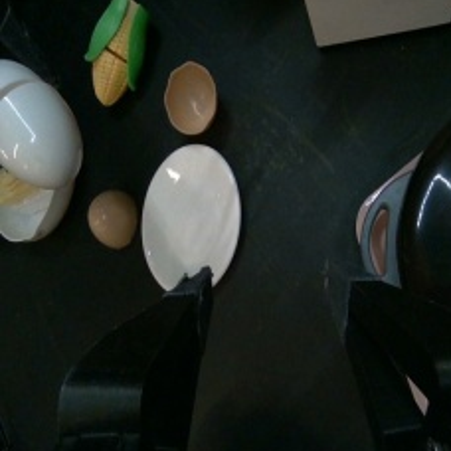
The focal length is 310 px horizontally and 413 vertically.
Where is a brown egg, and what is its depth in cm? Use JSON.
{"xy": [111, 220], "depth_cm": 28.8}
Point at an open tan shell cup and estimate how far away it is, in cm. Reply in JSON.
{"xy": [190, 97], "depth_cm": 26.7}
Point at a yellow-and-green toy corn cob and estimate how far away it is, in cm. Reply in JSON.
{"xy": [115, 44], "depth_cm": 28.7}
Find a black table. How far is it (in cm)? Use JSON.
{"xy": [297, 147], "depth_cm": 24.9}
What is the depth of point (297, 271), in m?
0.240
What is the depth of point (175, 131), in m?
0.299
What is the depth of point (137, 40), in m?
0.295
